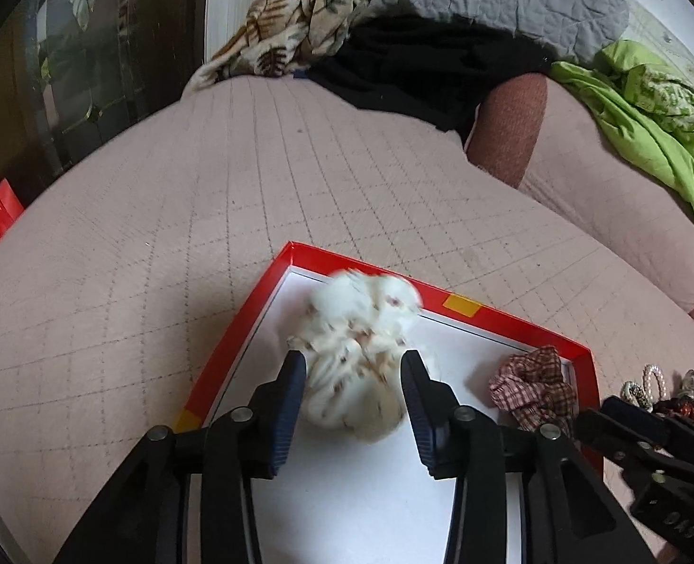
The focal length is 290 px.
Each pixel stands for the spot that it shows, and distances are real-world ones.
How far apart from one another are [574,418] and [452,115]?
1.662 ft

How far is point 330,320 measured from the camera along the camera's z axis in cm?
13.7

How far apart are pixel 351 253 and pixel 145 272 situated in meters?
0.17

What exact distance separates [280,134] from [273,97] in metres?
0.15

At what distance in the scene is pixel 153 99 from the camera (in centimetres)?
60.8

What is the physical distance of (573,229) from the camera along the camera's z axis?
367mm

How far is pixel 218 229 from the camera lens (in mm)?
231

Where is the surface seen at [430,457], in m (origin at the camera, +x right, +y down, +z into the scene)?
(0.023, 0.049, 0.068)

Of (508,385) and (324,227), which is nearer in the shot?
(508,385)

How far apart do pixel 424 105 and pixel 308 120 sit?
0.22m

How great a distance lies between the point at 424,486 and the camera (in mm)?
128

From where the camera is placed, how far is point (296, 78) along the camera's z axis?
48.4 cm

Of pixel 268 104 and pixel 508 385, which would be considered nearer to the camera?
pixel 508 385

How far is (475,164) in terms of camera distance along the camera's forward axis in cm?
43.3

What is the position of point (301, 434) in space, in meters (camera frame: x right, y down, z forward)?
(-0.024, 0.081, 0.138)

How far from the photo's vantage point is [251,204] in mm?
256

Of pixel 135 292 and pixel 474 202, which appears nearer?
pixel 135 292

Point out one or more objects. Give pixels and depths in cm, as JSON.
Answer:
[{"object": "plaid scrunchie", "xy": [534, 388], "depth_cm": 14.4}, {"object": "white cherry-print scrunchie", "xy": [361, 350], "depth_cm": 13.6}, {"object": "red-rimmed tray", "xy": [243, 336], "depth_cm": 16.0}]
